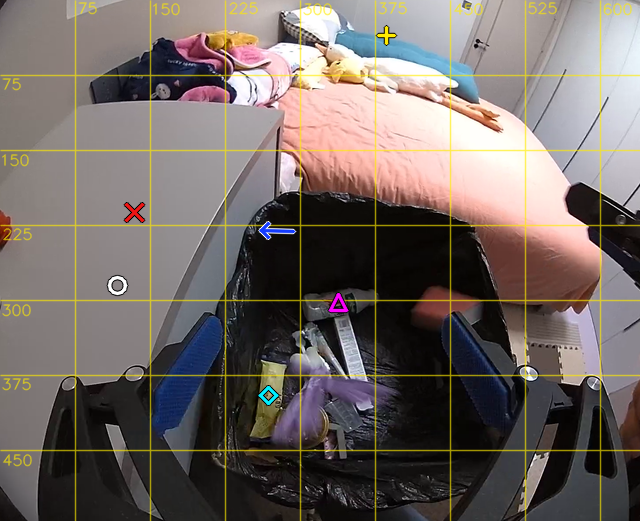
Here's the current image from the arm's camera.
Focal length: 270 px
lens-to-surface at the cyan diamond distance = 38 cm
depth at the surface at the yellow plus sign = 191 cm
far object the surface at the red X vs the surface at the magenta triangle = the surface at the magenta triangle
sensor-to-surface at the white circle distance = 17 cm
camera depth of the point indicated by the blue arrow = 35 cm
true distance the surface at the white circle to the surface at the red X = 8 cm
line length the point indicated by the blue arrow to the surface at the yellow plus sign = 273 cm
